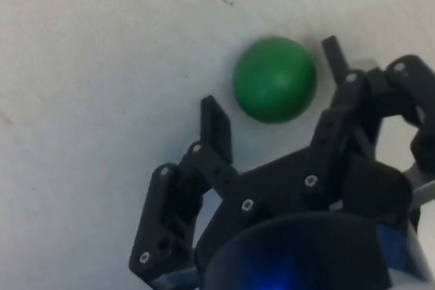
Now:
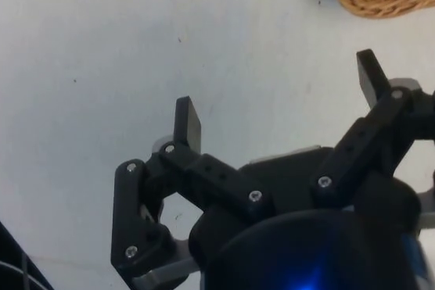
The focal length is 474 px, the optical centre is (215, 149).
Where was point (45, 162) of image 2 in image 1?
out of view
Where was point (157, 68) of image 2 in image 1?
out of view
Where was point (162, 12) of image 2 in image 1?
out of view
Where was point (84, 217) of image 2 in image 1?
out of view
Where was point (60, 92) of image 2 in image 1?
out of view
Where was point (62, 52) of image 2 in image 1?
out of view
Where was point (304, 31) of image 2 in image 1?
out of view
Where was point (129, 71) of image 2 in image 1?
out of view
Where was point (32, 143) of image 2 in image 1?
out of view
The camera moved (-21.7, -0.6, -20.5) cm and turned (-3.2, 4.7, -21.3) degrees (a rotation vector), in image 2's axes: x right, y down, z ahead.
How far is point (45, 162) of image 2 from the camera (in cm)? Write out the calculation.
Same point in image 1: out of view, so can't triangulate
Estimated depth ~ 54.0 cm
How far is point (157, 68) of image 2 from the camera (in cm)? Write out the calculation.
Same point in image 1: out of view, so can't triangulate
Estimated depth ~ 45.2 cm
